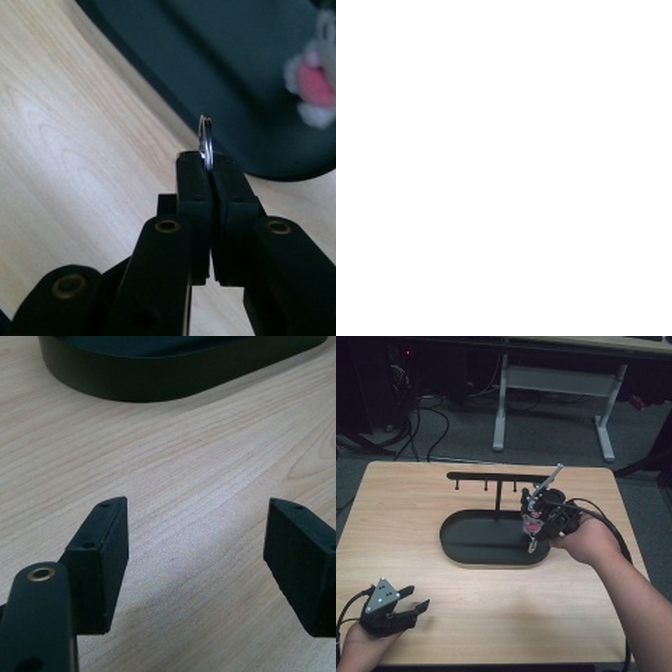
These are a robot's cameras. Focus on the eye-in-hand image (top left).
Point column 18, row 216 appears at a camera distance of 27.0 cm.
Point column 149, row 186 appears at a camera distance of 25.9 cm.
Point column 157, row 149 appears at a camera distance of 25.8 cm.
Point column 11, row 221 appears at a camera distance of 27.1 cm.
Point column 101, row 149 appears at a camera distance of 26.2 cm.
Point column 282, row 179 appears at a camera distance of 24.8 cm.
